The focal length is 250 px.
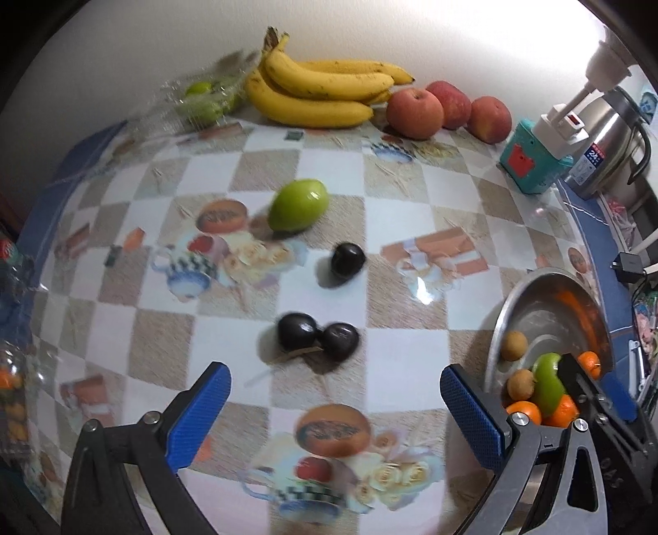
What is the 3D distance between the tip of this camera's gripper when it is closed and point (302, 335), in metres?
0.03

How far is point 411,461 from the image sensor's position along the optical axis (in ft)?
0.49

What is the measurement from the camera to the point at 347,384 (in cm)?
16.8

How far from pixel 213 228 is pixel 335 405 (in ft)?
0.59

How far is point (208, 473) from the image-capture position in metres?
0.13

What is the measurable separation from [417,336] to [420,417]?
0.205 feet

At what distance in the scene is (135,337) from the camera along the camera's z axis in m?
0.17

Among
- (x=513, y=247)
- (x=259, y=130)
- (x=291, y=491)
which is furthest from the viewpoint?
(x=259, y=130)

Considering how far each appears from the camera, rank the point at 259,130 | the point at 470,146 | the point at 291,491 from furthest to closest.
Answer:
the point at 470,146 → the point at 259,130 → the point at 291,491

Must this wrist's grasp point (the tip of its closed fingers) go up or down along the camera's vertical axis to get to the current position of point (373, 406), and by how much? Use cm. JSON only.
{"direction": "down", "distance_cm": 4.7}

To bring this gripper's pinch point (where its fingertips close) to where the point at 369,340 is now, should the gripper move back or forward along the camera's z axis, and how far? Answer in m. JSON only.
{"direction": "forward", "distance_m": 0.050}

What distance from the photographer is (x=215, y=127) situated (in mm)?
265

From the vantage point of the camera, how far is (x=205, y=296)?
185 millimetres

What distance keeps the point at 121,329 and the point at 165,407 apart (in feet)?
0.28

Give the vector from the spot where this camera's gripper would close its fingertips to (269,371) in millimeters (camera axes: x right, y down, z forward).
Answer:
(-45, 23, 38)

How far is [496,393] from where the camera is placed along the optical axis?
0.17m

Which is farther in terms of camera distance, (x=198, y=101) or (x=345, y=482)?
(x=198, y=101)

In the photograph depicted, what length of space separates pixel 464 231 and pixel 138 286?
31.6cm

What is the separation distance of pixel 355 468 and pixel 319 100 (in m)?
0.36

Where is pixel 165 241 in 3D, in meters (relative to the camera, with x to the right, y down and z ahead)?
(-0.161, -0.046, 0.200)

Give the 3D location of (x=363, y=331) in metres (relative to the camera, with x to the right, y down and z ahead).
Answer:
(0.022, 0.031, 0.183)

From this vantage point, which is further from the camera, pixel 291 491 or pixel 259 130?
pixel 259 130

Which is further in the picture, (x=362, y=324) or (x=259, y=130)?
(x=259, y=130)

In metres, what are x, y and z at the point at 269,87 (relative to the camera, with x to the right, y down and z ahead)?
(-0.079, -0.253, 0.234)

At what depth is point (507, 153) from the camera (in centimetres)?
25.3

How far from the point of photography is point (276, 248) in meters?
0.20

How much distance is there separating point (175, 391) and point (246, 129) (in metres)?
0.30
